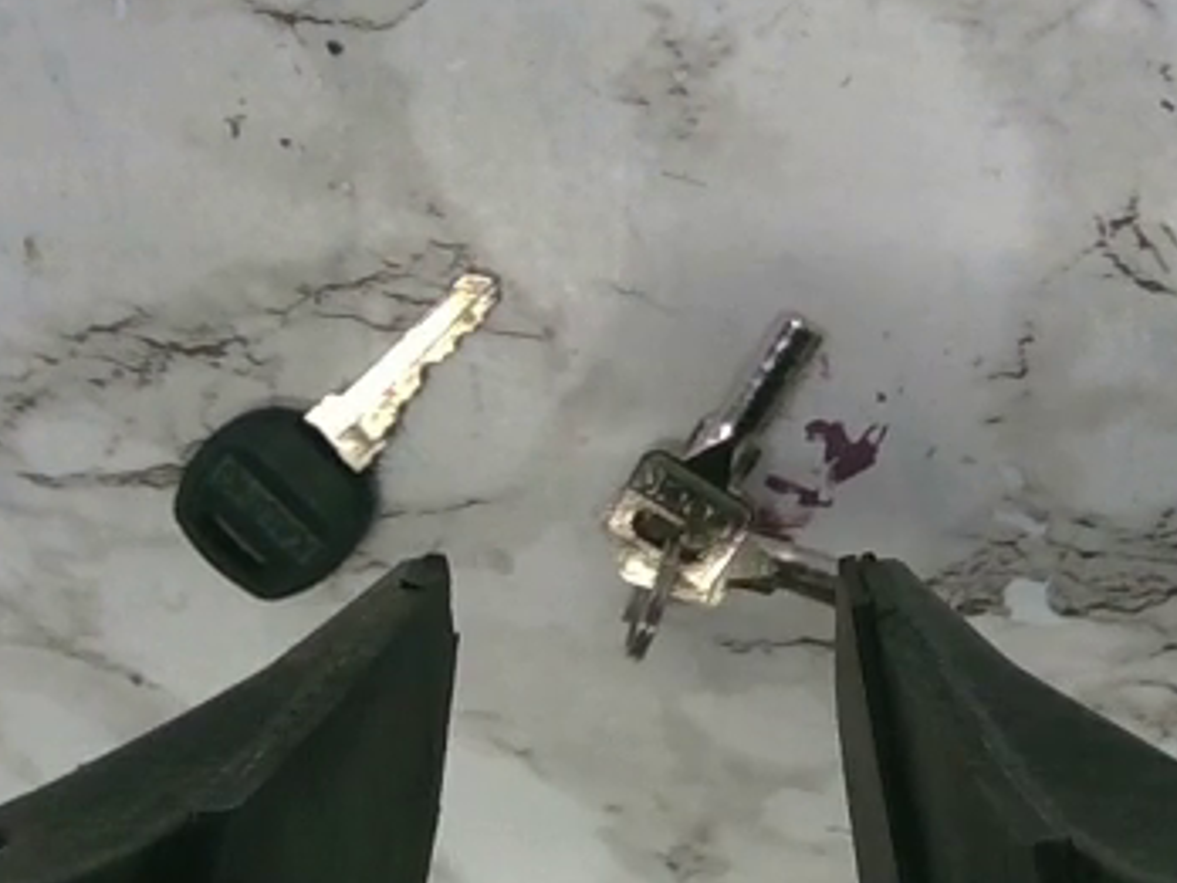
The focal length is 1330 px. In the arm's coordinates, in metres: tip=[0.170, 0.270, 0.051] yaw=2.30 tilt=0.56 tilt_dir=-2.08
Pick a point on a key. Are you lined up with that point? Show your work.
Key: at (275, 499)
Spot straight below the gripper: (714, 482)
Offset right in the image ≈ -0.065 m
Offset up in the image ≈ -0.005 m
Image right, in the arm's axes = (cos(yaw), sin(yaw)) = (cos(2.30), sin(2.30)) = (-0.666, 0.746)
Image up, in the arm's axes = (-sin(yaw), cos(yaw)) = (-0.746, -0.666)
Move = offset right × image right + offset up × image up = -0.065 × (-0.666, 0.746) + (-0.005) × (-0.746, -0.666) = (0.047, -0.045) m
New position = tip + move = (0.170, 0.270) + (0.047, -0.045) = (0.217, 0.225) m
Length of the move = √(0.047² + (-0.045)²) = 0.065 m
Lined up (within 0.02 m)? 0.065 ≥ 0.02, so no
